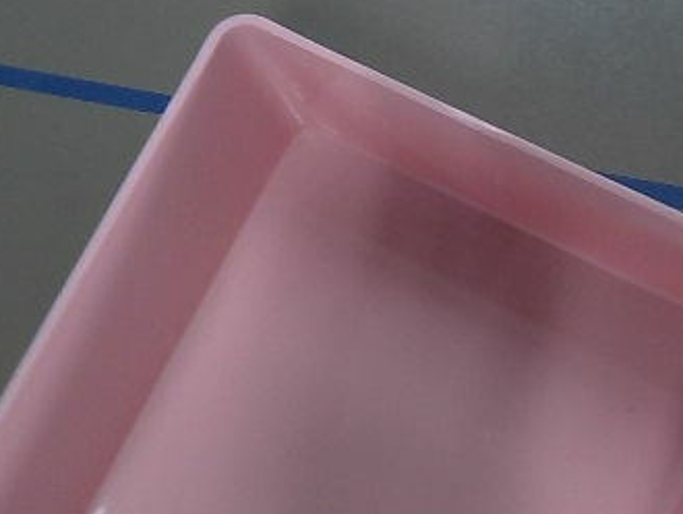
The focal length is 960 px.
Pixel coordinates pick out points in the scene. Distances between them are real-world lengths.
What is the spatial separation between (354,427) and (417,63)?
0.170 metres

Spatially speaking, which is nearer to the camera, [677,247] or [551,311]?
[677,247]

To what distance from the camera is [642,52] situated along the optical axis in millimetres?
429

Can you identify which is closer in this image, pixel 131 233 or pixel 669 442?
pixel 131 233

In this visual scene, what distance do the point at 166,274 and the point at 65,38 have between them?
151mm

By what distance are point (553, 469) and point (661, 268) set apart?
0.323 feet

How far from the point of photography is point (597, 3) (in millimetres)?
437

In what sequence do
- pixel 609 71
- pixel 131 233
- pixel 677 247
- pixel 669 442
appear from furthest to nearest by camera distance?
1. pixel 609 71
2. pixel 669 442
3. pixel 131 233
4. pixel 677 247

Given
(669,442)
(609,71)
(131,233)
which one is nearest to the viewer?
(131,233)

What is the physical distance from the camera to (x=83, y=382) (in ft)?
1.280

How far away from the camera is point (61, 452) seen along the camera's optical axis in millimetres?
399

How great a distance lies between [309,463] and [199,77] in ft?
0.570

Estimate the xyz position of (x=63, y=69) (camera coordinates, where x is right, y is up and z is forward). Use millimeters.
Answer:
(-135, 92, 481)

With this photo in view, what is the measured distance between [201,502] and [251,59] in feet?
0.634

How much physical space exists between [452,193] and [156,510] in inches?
7.47

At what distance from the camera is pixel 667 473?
1.303ft

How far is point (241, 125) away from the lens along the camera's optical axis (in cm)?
40.4

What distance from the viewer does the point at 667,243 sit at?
0.345m

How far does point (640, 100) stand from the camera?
16.75 inches

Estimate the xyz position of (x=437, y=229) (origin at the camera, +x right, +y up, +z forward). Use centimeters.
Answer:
(4.4, 1.3, 43.2)

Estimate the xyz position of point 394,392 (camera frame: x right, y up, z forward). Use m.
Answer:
(0.023, -0.059, 0.425)

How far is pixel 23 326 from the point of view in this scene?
46.3cm

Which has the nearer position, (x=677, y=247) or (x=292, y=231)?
(x=677, y=247)
